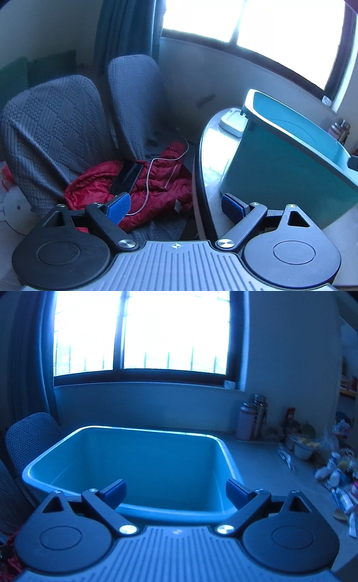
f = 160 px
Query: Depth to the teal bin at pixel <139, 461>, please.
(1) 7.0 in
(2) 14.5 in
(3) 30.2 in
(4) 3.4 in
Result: (2) 14.5 in
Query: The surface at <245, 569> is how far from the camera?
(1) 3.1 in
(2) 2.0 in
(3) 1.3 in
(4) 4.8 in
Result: (3) 1.3 in
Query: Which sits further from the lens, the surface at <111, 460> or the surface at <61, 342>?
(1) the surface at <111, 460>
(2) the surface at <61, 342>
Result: (2) the surface at <61, 342>
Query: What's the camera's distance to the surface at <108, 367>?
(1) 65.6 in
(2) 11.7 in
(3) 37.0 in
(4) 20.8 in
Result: (3) 37.0 in
